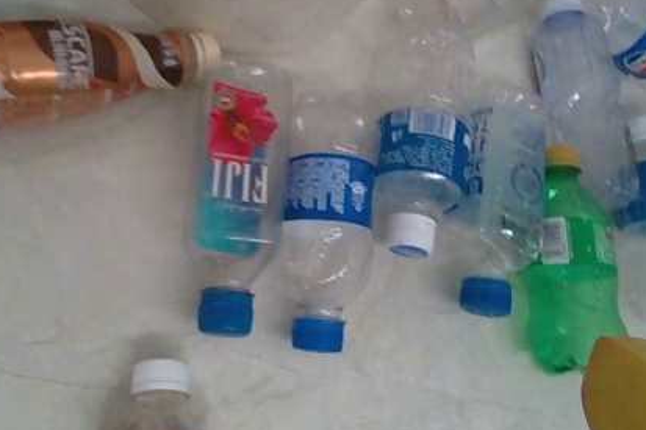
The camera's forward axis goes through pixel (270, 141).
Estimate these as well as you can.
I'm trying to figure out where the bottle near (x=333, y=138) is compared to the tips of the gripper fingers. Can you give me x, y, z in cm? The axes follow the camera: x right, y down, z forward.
(3.8, -3.7, 29.0)
